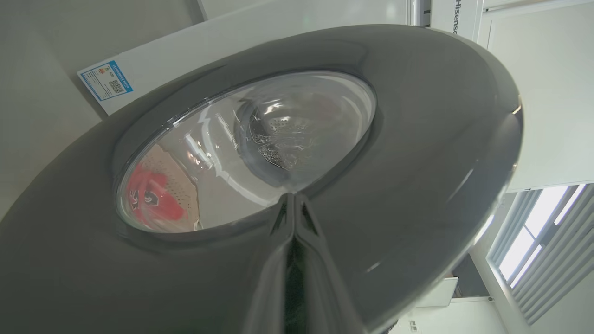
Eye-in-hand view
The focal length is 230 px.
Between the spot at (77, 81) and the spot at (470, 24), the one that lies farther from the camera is the spot at (77, 81).
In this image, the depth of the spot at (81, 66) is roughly 42 cm.
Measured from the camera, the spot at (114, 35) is 40 cm away.
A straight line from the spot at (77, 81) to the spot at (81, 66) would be 3 cm long.
